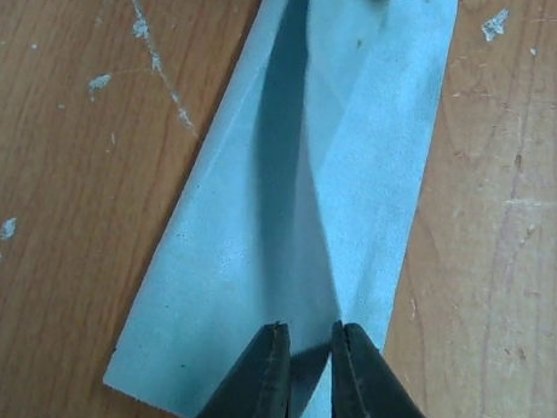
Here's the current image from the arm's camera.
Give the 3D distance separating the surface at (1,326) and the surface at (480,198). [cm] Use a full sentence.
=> The distance of the surface at (1,326) from the surface at (480,198) is about 13.3 centimetres.
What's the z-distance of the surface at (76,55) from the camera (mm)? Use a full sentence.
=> Relative to the camera, the surface at (76,55) sits at a depth of 144 millimetres.
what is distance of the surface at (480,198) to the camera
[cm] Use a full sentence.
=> Looking through the camera, the surface at (480,198) is about 13.1 centimetres away.
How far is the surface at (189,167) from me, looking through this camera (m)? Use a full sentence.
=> The surface at (189,167) has a depth from the camera of 0.136 metres.
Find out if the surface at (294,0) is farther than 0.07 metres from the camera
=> Yep.
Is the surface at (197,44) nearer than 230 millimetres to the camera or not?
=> Yep.
